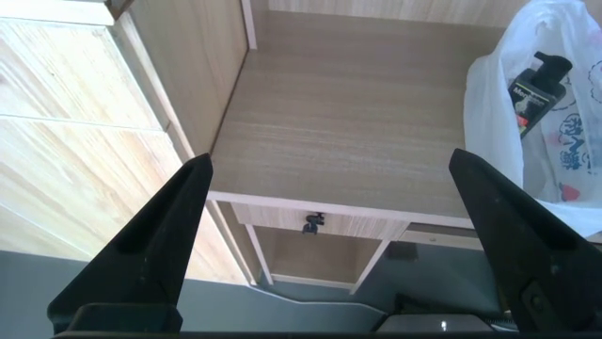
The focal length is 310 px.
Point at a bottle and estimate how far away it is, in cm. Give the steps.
Pixel: (536, 88)
Edge pixels: (517, 76), (553, 106)
Size in pixels = √((553 - 517)² + (106 - 76)²) = 47 px
Physical size ≈ 6.3 cm
Distance from the camera = focal length · physical size / size in pixels = 310 · 6.3 / 47 = 41.6 cm
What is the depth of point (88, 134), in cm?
36.3
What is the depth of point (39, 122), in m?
0.354
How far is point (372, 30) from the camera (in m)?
0.651
